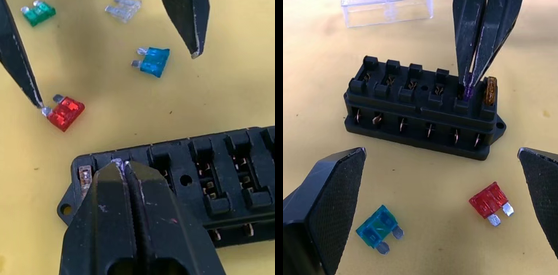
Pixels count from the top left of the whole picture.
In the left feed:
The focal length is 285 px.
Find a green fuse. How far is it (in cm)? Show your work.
Position in the image: (39, 15)
Opposite edges: (26, 18), (50, 5)
Size in the image = sqrt((50 - 26)^2 + (18 - 5)^2) = 27 px
Actual size ≈ 1.8 cm
Distance = focal length * actual size / size in the image = 285 * 1.8 / 27 = 19.0 cm
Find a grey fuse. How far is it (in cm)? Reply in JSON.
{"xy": [124, 7], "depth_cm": 18.7}
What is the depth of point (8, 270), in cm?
12.7
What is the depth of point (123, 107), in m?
0.158
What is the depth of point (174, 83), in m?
0.163
